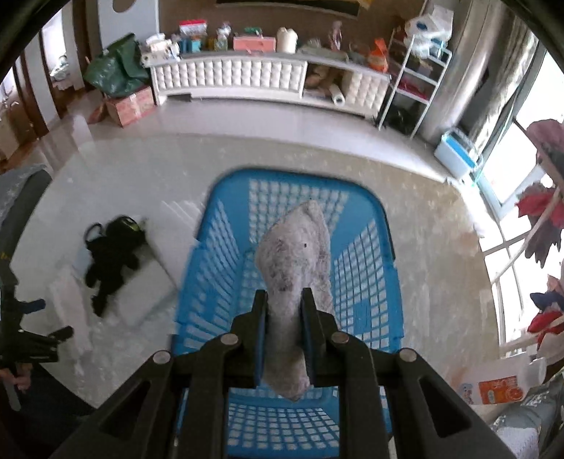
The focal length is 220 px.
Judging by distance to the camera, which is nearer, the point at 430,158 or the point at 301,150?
the point at 301,150

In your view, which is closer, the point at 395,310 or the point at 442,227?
the point at 395,310

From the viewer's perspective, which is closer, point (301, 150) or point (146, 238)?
point (146, 238)

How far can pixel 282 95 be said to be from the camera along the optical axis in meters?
1.328

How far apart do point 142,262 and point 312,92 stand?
1.548m

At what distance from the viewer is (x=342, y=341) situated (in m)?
0.073

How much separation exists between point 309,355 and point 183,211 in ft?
0.869

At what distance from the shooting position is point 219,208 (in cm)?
20.8

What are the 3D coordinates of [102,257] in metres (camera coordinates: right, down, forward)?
(-0.250, 0.035, 0.235)

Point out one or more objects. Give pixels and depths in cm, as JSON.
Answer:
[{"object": "blue lattice basket", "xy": [215, 245], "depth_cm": 20.1}, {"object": "worktop", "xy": [135, 172], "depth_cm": 38.1}, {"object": "pale speckled soft toy", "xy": [299, 267], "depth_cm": 12.8}]

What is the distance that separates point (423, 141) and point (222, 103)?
1539mm

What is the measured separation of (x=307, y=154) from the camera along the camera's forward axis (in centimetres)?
44.8

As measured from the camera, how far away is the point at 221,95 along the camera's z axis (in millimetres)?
1330

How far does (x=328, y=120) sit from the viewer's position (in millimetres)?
1344

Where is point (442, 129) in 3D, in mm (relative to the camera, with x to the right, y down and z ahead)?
(1200, -771, 1235)

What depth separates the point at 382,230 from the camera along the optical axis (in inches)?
7.70

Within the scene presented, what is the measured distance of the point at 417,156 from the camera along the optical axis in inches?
50.36

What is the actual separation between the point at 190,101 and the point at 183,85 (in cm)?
15.5
